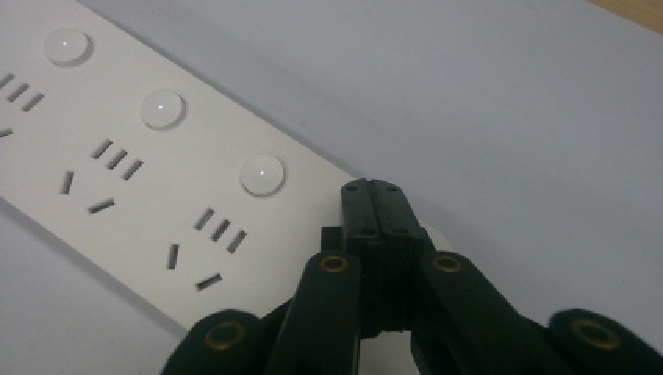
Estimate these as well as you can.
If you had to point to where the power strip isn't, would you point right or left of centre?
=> right
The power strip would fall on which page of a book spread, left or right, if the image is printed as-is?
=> left
